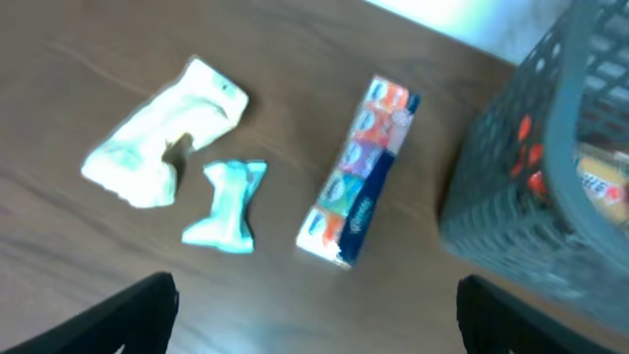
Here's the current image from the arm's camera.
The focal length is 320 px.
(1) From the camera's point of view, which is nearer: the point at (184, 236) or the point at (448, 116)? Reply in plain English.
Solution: Closer: the point at (184, 236)
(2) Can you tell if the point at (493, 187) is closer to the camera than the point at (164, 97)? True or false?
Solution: True.
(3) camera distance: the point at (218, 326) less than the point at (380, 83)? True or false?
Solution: True.
